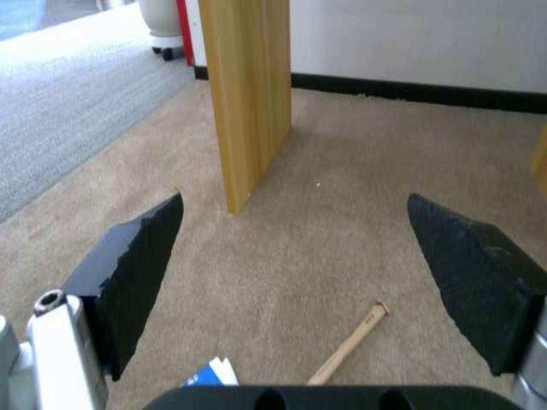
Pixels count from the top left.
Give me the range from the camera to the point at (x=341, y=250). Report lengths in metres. 0.574 metres
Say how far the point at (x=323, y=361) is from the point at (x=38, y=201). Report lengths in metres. 0.837 metres
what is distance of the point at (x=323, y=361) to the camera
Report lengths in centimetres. 43.1 centimetres
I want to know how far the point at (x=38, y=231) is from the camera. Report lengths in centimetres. 68.5 centimetres
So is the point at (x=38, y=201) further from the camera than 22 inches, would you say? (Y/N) Y
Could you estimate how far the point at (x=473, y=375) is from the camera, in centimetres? 40.0 centimetres
